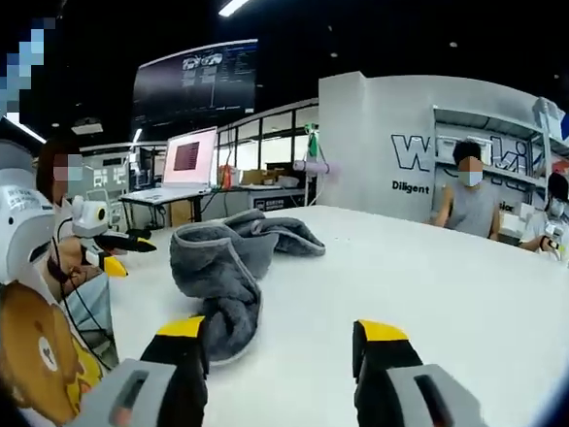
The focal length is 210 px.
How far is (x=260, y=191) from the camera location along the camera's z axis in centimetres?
244.8

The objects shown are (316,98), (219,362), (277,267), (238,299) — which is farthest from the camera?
(316,98)

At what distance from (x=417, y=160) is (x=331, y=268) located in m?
2.436

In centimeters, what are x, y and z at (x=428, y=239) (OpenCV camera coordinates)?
(53.3, 8.8, 61.4)

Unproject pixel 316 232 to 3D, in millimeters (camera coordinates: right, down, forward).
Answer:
(107, 64, 686)

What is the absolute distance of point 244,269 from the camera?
0.291 m

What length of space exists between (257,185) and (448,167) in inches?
98.76

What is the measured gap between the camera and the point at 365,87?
2.378m

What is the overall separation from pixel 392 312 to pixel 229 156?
18.680 ft

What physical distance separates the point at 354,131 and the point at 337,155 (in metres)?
0.444

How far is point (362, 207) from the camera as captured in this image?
2644mm

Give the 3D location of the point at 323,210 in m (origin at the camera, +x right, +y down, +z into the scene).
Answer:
(0.219, -0.019, 1.128)

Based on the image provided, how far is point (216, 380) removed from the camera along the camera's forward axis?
0.144m

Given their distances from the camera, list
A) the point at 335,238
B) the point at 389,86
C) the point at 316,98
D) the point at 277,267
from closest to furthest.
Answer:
the point at 277,267 → the point at 335,238 → the point at 389,86 → the point at 316,98

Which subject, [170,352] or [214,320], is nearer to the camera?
[170,352]

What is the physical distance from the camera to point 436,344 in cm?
16.9

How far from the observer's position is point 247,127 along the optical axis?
4.911 m

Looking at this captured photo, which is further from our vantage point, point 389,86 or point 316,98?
point 316,98

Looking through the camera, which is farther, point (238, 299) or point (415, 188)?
point (415, 188)

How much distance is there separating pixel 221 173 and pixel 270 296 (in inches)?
95.15

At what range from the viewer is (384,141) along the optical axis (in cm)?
236.0

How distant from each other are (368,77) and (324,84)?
715 millimetres

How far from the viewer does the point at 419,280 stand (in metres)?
0.342
